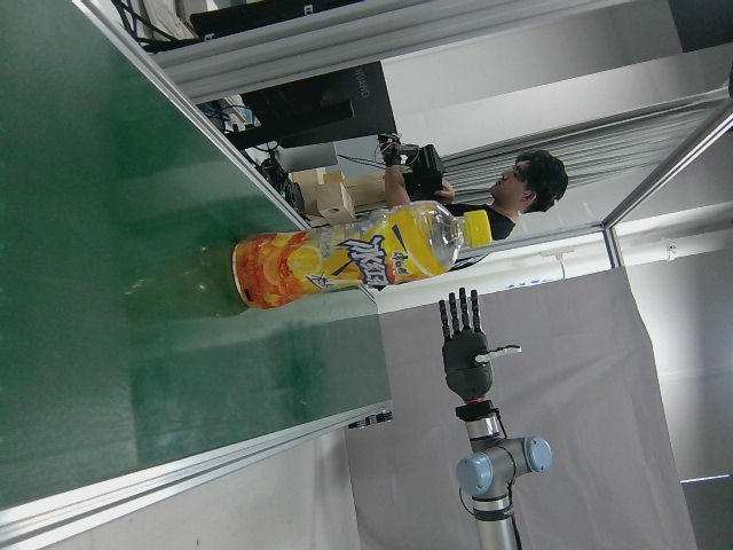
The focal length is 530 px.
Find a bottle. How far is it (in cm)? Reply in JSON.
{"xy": [410, 241], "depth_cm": 41.6}
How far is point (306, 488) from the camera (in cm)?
116.7
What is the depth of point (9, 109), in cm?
21.9
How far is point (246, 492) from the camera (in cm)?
86.1
